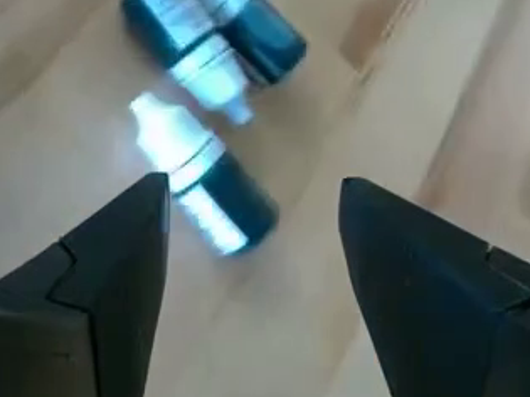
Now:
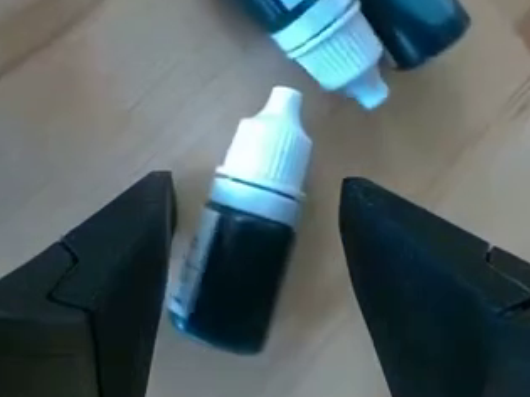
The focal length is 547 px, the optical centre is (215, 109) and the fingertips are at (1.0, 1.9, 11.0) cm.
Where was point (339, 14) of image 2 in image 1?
[219, 49]
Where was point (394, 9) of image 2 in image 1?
[258, 42]
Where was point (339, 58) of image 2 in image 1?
[222, 80]
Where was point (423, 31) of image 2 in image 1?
[279, 54]
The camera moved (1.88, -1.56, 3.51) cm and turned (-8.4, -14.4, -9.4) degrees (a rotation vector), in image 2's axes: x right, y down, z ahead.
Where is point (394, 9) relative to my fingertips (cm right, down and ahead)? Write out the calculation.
In image 1: (258, 42)
Lens distortion: small
With the camera's turn undone = (258, 42) rotated by (8.4, 14.4, 9.4) degrees = (424, -27)
Parallax in y = -27 − 9 = -36 px
Pixels from centre = -27 − 109 = -136 px
Depth = (focal length × move down − pixels from centre × move ahead) ÷ parallax = (547 × (-1.56) − (-136) × 3.51) ÷ (-36) = (-853.32 − (-477.36)) ÷ (-36) = -375.96 ÷ (-36) = 10.4 cm
Right of the camera = (x − centre x) × depth ÷ focal length = (394 − 215) × 10.4 ÷ 547 = 3.4 cm
Down from the camera = (y − centre y) × depth ÷ focal length = (9 − 109) × 10.4 ÷ 547 = -1.9 cm
From the fingertips = (right, down, depth) − fingertips = (3.4, -1.9, 10.4) − (1.0, 1.9, 11.0) = (2.4, -3.8, -0.6) cm
Would closing now pinch that exact spot? no
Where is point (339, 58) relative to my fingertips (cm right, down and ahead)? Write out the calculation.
In image 1: (222, 80)
Lens distortion: small
With the camera's turn undone = (222, 80) rotated by (8.4, 14.4, 9.4) degrees = (376, 9)
Parallax in y = 9 − 58 = -49 px
Pixels from centre = 9 − 109 = -100 px
Depth = (focal length × move down − pixels from centre × move ahead) ÷ parallax = (547 × (-1.56) − (-100) × 3.51) ÷ (-49) = (-853.32 − (-351)) ÷ (-49) = -502.32 ÷ (-49) = 10.3 cm
Right of the camera = (x − centre x) × depth ÷ focal length = (339 − 215) × 10.3 ÷ 547 = 2.3 cm
Down from the camera = (y − centre y) × depth ÷ focal length = (58 − 109) × 10.3 ÷ 547 = -1.0 cm
From the fingertips = (right, down, depth) − fingertips = (2.3, -1.0, 10.3) − (1.0, 1.9, 11.0) = (1.3, -2.9, -0.7) cm
Would closing now pinch that exact spot? no
